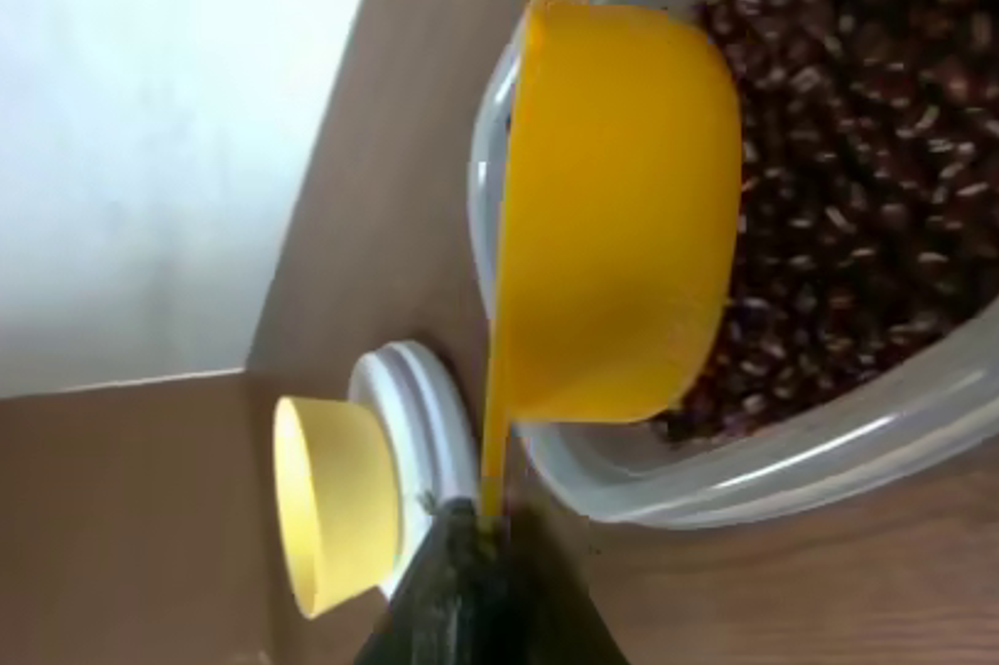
Q1. How far ahead of the fingertips is the scoop at (614, 212), measured along the gripper's pointing direction?
Options: 30mm | 17mm
A1. 30mm

Q2. Calculate the tool-frame translation, excluding approach, that aligns the gripper with the scoop at (614, 212).
Options: 15mm right, 30mm down | 15mm right, 30mm up
A2. 15mm right, 30mm up

Q3. For alignment with the beans at (879, 128), is a rightward move of the end effector required?
Options: Yes | No
A3. Yes

Q4. How much further along its pointing direction must the tool tip go to reach the level of the beans at (879, 128)?
Options: 73mm | 44mm | 27mm
A4. 73mm

